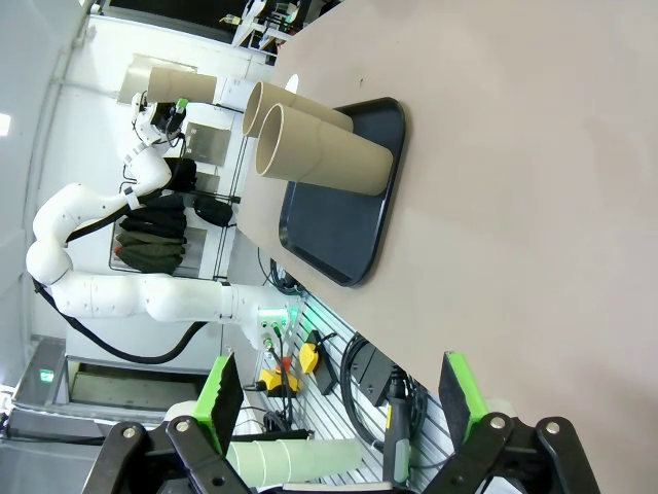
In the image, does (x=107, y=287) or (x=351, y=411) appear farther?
(x=107, y=287)

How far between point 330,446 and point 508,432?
2.113 ft

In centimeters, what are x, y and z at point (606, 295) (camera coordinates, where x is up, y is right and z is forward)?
(-2.6, 19.9, 21.8)

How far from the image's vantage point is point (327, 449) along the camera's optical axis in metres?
0.644

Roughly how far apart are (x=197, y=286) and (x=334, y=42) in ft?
2.156

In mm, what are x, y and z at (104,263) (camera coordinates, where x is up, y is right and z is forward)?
(-41, -2599, 3748)

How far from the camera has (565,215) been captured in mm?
255

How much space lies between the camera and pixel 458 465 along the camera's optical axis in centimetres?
8.0

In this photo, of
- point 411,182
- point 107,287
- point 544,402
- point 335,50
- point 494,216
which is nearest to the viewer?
point 544,402

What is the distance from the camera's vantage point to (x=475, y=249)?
337 millimetres

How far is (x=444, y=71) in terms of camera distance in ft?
1.289

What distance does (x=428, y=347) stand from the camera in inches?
14.70

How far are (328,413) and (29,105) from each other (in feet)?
12.599

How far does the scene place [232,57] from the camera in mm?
3830

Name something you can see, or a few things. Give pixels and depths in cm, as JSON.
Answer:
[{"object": "tray", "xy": [350, 227], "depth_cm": 53.5}]

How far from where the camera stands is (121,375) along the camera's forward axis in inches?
189.07

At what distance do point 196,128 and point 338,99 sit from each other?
12.560ft

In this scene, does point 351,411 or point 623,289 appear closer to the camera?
point 623,289
